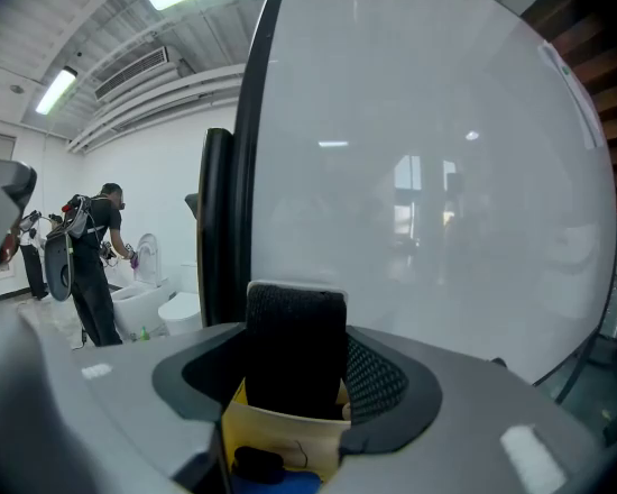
From the camera's point of view, is the eraser at column 295, row 339 more than 0.058 m away? -> yes
Kindly provide the distance between the surface at column 276, row 213 and the surface at column 324, row 161. (Unit: m) -> 0.047 m
Measure how far the surface at column 432, row 124 and the eraser at column 295, row 339 are from each other. (Unit: m) -> 0.168 m
